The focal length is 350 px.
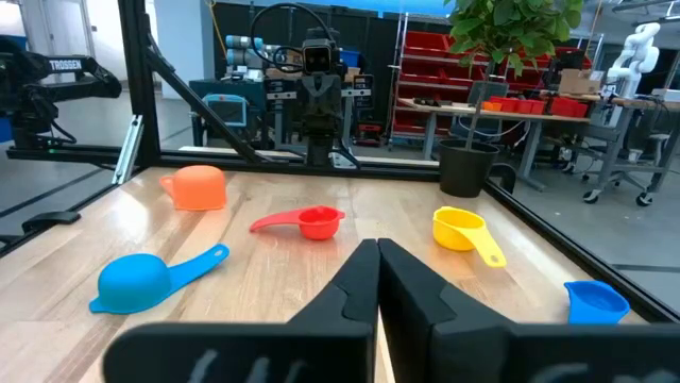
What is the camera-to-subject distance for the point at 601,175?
3085 millimetres

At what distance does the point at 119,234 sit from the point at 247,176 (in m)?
0.278

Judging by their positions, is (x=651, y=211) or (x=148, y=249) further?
(x=651, y=211)

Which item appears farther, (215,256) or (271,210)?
(271,210)

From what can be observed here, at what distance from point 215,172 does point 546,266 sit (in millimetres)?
494

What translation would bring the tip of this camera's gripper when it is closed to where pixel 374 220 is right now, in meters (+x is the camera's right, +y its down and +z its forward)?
(0.042, 0.023, 0.437)

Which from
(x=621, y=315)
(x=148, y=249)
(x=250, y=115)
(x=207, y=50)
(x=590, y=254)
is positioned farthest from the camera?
(x=207, y=50)

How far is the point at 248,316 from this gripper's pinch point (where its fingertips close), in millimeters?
258

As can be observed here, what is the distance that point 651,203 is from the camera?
3134mm

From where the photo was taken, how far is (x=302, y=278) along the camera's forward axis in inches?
15.34

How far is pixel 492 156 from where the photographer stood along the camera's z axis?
64.1cm

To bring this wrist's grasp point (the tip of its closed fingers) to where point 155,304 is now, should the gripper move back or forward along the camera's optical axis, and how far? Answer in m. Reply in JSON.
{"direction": "forward", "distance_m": 0.221}

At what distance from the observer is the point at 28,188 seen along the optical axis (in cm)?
254.1

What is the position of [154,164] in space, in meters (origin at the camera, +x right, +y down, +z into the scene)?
(-0.386, -0.062, 0.710)

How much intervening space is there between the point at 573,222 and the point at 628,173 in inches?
63.17

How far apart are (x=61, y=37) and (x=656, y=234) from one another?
612.2 cm

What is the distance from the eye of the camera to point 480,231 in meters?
0.445

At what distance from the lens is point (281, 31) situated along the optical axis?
4.333 meters

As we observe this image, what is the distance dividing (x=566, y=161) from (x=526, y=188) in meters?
1.009

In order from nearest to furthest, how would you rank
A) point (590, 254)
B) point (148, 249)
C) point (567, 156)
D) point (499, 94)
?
point (148, 249) < point (590, 254) < point (499, 94) < point (567, 156)

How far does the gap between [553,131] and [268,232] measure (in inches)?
151.34

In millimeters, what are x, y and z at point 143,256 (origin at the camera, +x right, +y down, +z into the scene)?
(-199, 63, 346)

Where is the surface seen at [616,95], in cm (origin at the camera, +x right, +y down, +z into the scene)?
(233.9, -84.1, 290.9)

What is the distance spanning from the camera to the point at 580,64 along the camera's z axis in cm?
360.7

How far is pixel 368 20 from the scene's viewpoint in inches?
166.96

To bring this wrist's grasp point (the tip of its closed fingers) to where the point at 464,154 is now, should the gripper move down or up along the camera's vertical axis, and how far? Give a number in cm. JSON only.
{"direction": "up", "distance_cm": 9.1}

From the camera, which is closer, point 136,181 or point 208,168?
point 208,168
